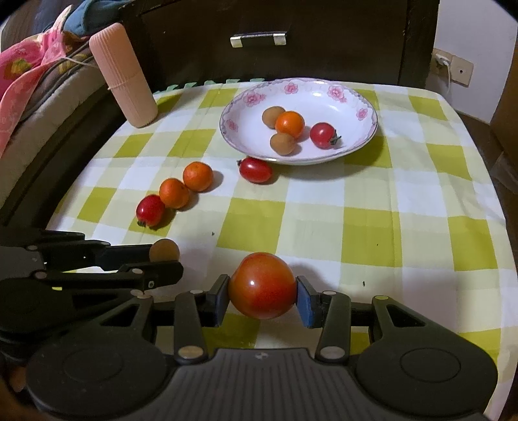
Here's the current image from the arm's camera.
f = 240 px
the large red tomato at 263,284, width 36 millimetres
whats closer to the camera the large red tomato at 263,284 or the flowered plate the large red tomato
